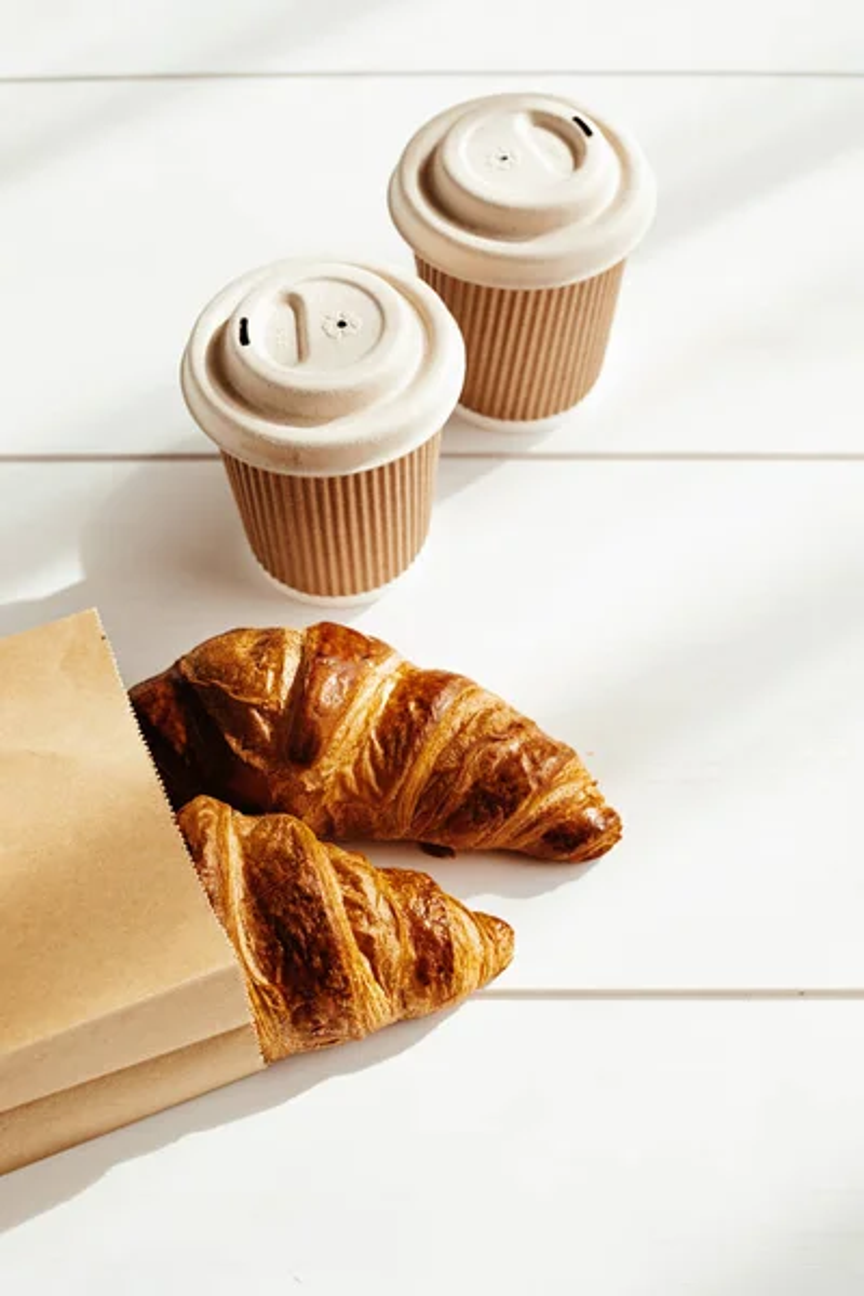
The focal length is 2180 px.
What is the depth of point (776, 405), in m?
0.773
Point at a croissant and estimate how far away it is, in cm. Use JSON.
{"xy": [366, 748], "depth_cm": 64.2}
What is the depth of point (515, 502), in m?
0.748
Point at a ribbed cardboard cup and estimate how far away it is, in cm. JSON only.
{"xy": [329, 415], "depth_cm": 63.3}
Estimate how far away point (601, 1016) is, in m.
0.637
